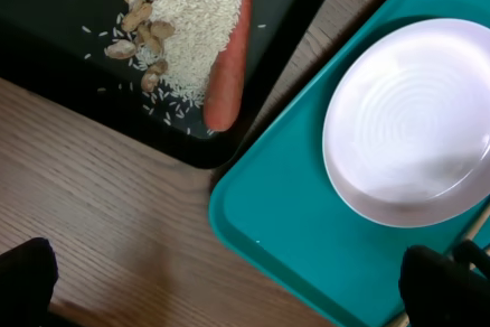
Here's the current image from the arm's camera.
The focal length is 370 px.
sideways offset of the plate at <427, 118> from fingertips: 18 centimeters to the right
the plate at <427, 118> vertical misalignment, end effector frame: 6 centimeters down
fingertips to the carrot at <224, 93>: 19 centimeters
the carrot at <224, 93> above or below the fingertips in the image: above
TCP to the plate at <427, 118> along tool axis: 23 centimeters
